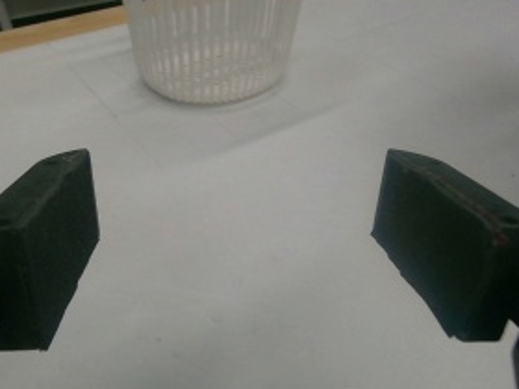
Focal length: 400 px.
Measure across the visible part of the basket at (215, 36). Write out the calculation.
Actual size: about 12.1 cm
Edge pixels: (132, 42), (291, 42)
Size in pixels = 291 - 132 = 159 px
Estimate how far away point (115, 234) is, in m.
0.22
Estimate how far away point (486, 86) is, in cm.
34.9
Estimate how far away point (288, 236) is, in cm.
22.4
